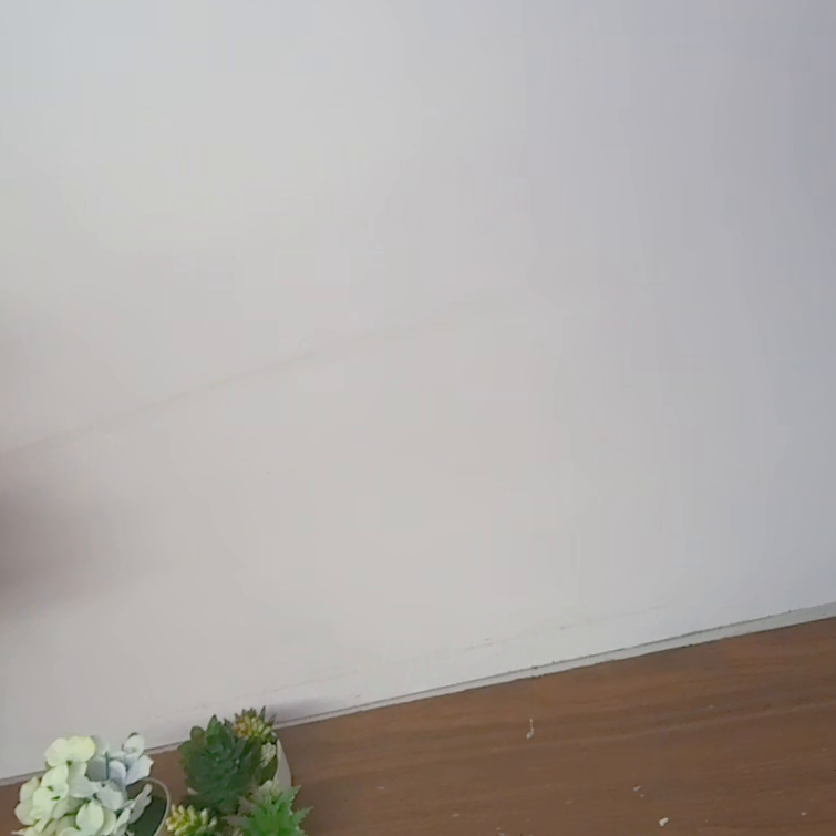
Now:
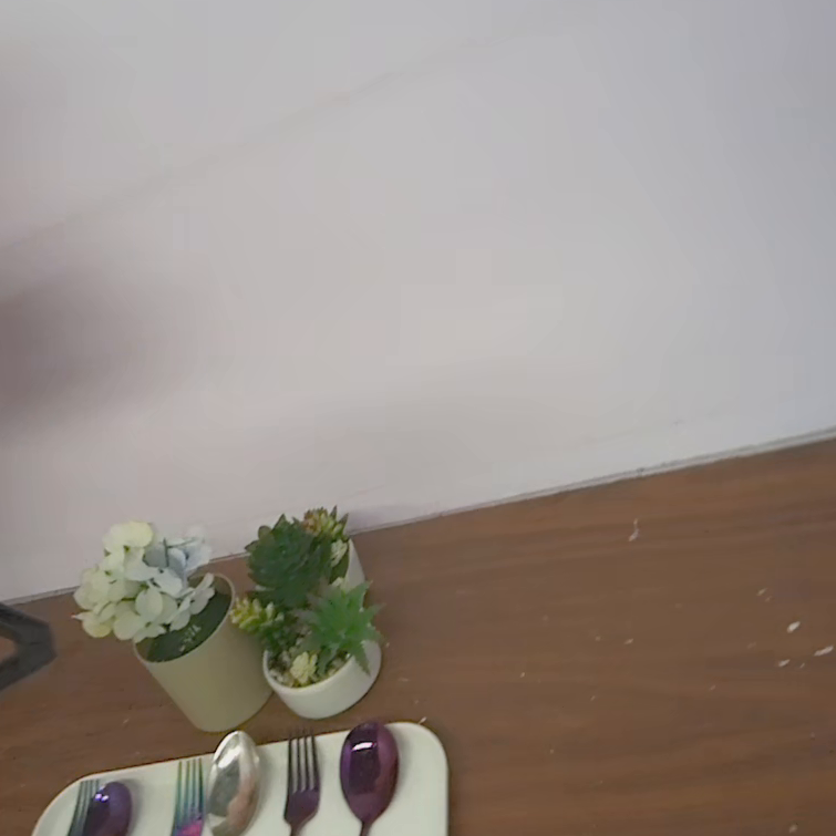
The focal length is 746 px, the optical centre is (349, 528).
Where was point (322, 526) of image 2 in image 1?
[253, 729]
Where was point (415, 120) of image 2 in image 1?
[334, 388]
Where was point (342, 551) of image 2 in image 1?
[271, 754]
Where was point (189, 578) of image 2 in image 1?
[129, 790]
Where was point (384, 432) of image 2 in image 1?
[308, 634]
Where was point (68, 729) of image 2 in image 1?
out of view
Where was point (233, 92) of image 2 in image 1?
[180, 360]
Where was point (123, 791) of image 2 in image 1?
out of view
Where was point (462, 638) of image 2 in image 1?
[382, 835]
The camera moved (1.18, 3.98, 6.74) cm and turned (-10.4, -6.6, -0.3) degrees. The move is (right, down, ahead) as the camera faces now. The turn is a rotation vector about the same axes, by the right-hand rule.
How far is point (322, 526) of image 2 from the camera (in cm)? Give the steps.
In image 1: (253, 729)
Lens distortion: small, but non-square pixels can throw off triangulation
Estimated depth ≈ 53.3 cm
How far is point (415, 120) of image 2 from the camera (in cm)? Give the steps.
In image 1: (334, 388)
Lens distortion: small, but non-square pixels can throw off triangulation
Estimated depth ≈ 46.4 cm
